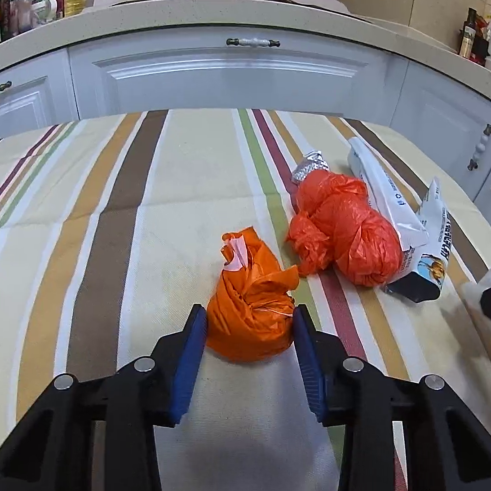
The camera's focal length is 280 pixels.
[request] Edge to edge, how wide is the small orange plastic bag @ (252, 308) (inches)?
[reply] 1.4 in
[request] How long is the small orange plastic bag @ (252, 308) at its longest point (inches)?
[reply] 2.4 in
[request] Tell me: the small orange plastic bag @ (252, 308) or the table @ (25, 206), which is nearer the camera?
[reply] the small orange plastic bag
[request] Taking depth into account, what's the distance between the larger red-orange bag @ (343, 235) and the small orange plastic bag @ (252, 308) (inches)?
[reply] 2.5 in
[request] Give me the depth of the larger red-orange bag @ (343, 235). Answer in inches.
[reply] 5.7 in
